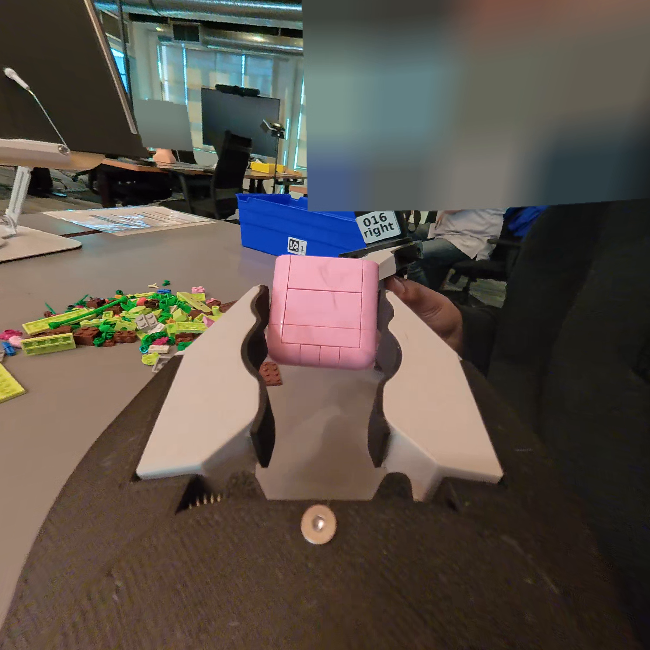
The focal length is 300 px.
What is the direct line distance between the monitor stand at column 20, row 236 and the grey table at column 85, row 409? 44.7 cm
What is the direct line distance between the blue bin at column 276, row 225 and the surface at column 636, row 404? 54.4 cm
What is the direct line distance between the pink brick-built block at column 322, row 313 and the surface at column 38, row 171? 554.2 cm
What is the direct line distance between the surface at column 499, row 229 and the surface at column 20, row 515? 226.3 cm
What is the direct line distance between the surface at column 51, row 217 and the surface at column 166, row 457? 77.6 cm
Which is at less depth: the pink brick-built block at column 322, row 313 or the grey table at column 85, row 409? the pink brick-built block
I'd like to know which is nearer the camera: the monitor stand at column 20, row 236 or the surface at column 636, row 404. the surface at column 636, row 404
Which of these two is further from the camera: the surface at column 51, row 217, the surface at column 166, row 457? the surface at column 51, row 217
